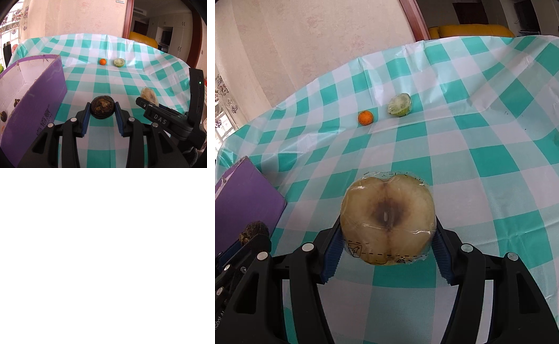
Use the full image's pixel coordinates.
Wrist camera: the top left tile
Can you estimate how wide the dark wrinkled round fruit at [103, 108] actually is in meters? 0.03 m
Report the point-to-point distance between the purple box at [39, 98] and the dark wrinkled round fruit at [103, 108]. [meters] 0.10 m
